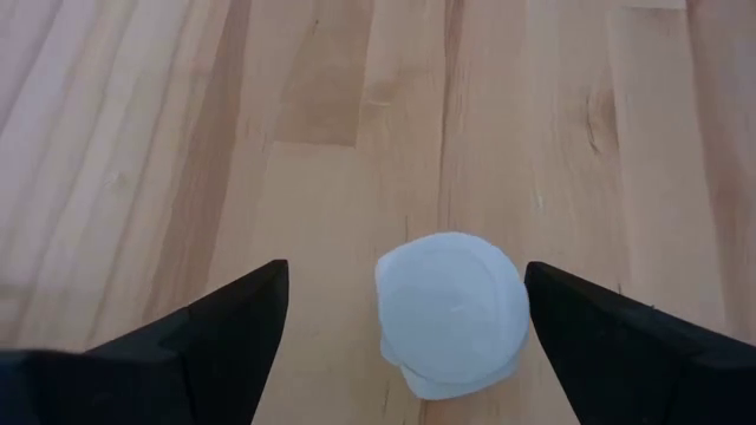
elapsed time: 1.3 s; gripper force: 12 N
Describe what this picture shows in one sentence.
A gripper's two dark jaws are on either side of a round white cap-like object above a wooden surface made of planks.
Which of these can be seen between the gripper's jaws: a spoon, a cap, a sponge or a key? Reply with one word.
Cap
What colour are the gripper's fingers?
The gripper's fingers are black.
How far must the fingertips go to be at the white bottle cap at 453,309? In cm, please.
My estimate: 1.6 cm.
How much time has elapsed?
The elapsed time is 1.3 s.
